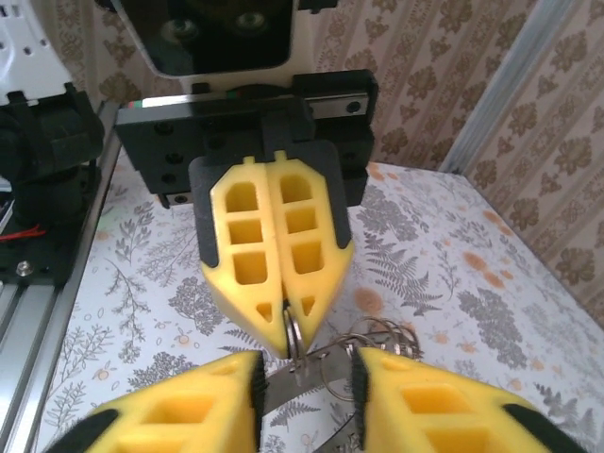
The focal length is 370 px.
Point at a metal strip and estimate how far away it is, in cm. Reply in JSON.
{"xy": [538, 33], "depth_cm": 71.1}
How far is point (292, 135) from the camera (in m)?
0.13
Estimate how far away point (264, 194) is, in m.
0.12
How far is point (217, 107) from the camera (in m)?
0.14
